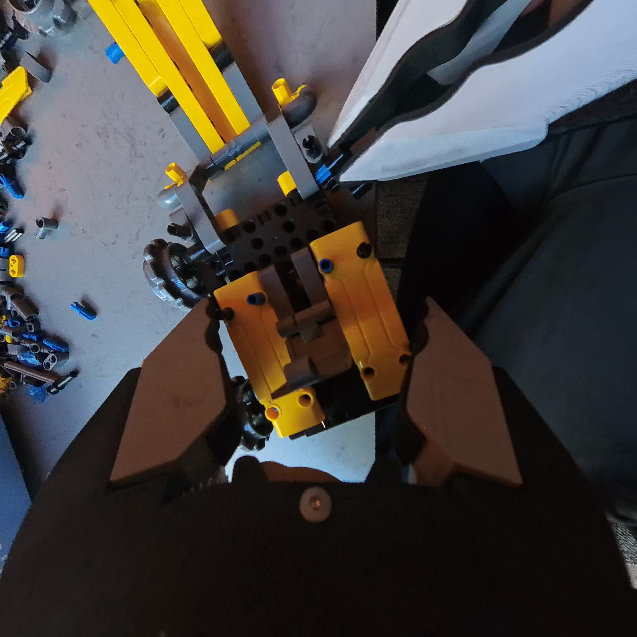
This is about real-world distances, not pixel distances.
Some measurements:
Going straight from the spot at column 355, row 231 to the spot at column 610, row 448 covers 25 cm.
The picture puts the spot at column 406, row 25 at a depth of 8 cm.
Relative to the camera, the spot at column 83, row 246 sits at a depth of 18 cm.
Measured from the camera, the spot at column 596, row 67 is 6 cm away.
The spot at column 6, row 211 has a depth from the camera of 19 cm.
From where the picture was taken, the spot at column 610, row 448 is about 19 cm away.
